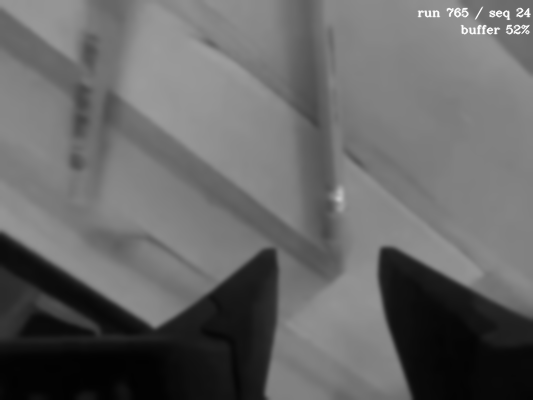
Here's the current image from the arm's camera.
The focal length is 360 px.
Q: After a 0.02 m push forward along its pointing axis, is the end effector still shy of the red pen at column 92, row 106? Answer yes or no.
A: yes
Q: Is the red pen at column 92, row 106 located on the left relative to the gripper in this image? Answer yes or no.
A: yes
